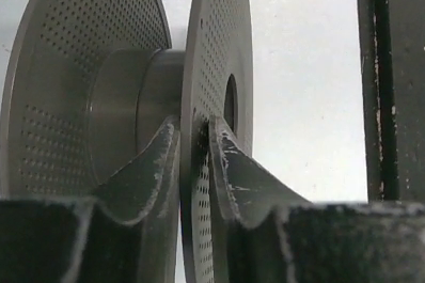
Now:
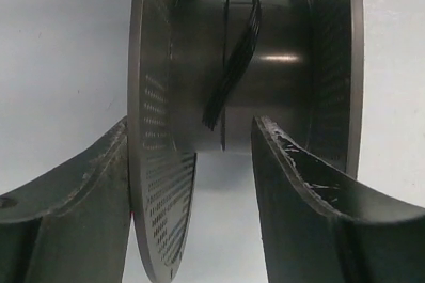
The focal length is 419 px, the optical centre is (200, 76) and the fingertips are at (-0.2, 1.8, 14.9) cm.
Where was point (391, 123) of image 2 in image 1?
[285, 176]
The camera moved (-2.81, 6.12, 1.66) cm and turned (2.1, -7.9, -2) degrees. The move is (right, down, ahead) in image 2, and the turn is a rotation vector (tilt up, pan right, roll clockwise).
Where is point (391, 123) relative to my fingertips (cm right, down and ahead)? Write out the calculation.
Same point in image 1: (285, 176)
Lens distortion: small
With the camera's turn undone = (285, 176) rotated by (-2.1, 7.9, 2) degrees = (344, 201)
Parallax in y = 201 - 123 = 78 px
Pixels from centre = 201 - 76 = 125 px
Depth = (focal length * move down - pixels from centre * move ahead) / parallax = (419 * 6.12 - 125 * 1.66) / 78 = (2564.28 - 207.5) / 78 = 2356.78 / 78 = 30.2 cm
Right of the camera: about 13.9 cm
Down from the camera: about 3.4 cm
From the fingertips = (right, down, depth) - fingertips = (13.9, 3.4, 30.2) - (-0.2, 1.8, 14.9) = (14.1, 1.6, 15.3) cm
Between the fingers? no
